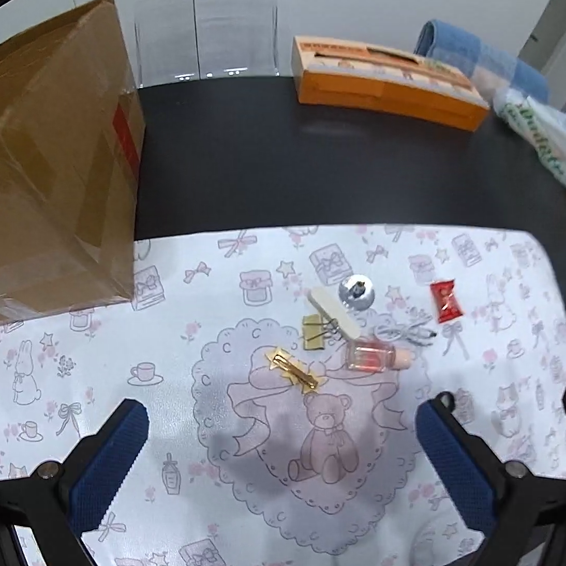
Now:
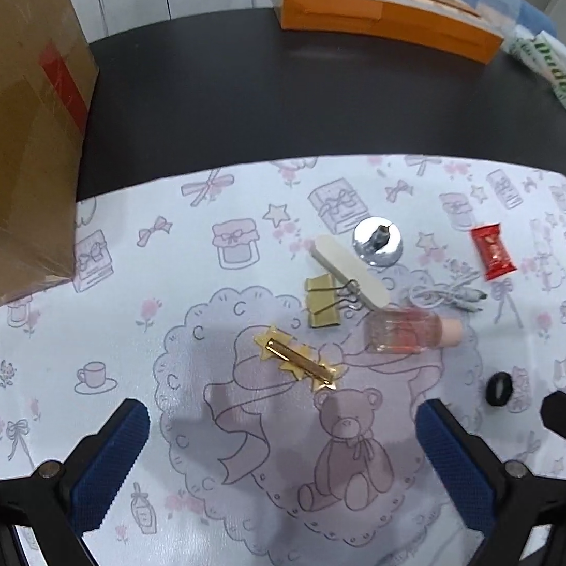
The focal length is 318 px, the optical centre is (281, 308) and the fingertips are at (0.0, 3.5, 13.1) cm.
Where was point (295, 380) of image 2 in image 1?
[291, 384]
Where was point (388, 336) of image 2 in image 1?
[358, 359]
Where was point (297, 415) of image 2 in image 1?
[291, 409]
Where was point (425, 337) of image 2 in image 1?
[384, 361]
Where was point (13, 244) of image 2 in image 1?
[98, 270]
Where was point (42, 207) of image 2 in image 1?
[115, 243]
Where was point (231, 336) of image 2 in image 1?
[249, 351]
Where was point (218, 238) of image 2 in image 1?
[243, 283]
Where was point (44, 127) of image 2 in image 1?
[116, 180]
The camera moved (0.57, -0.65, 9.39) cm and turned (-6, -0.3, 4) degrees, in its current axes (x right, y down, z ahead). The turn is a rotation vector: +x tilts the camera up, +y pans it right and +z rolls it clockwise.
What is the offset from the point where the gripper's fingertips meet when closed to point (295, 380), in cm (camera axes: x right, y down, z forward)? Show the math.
Same point in image 1: (291, 384)
Lens distortion: small
With the camera's turn undone = (291, 384) rotated by (6, 0.3, -4) degrees = (296, 349)
Disparity in y = 349 - 380 = -31 px
Pixels from centre = 349 - 308 = 41 px
Depth = (focal length × move down - pixels from centre × move ahead) / disparity = (318 × (-0.65) - 41 × 9.39) / (-31) = (-206.7 - 384.99) / (-31) = -591.69 / (-31) = 19.1 cm
Right of the camera = (x - centre x) × depth / focal length = (295 - 281) × 19.1 / 318 = 0.8 cm
Down from the camera = (y - centre y) × depth / focal length = (380 - 308) × 19.1 / 318 = 4.3 cm
From the fingertips = (right, down, depth) - fingertips = (0.8, 4.3, 19.1) - (0.0, 3.5, 13.1) = (0.8, 0.8, 6.0) cm
Between the fingers? no
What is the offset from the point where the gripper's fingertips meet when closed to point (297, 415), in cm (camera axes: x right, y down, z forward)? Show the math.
Same point in image 1: (291, 409)
Lens distortion: small
With the camera's turn undone = (291, 409) rotated by (6, 0.3, -4) degrees = (298, 372)
Disparity in y = 372 - 415 = -43 px
Pixels from centre = 372 - 308 = 64 px
Depth = (focal length × move down - pixels from centre × move ahead) / disparity = (318 × (-0.65) - 64 × 9.39) / (-43) = (-206.7 - 600.96) / (-43) = -807.66 / (-43) = 18.8 cm
Right of the camera ≈ 1.0 cm
Down from the camera ≈ 6.6 cm
From the fingertips = (right, down, depth) - fingertips = (1.0, 6.6, 18.8) - (0.0, 3.5, 13.1) = (1.0, 3.1, 5.7) cm
Between the fingers? no
